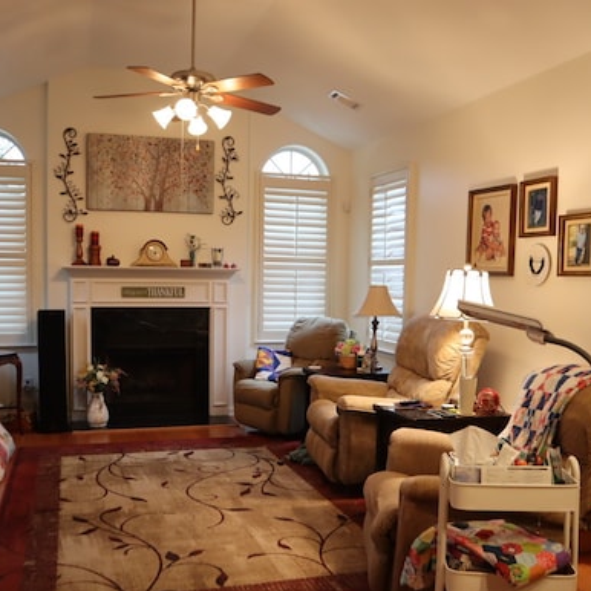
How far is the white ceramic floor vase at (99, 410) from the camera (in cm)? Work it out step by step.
Opposite edges: (97, 392), (97, 428)
Physical size ≈ 32.6 cm
Size in the image = 428 - 392 = 36 px
Focal length ≈ 660 px
Depth = focal length * physical size / size in the image = 660 * 32.6 / 36 = 597.7 cm
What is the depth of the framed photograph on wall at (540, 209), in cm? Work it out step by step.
Opposite edges: (538, 176), (537, 236)
Physical size ≈ 37.5 cm
Size in the image = sqrt((538 - 537)^2 + (236 - 176)^2) = 60 px
Depth = focal length * physical size / size in the image = 660 * 37.5 / 60 = 412.5 cm
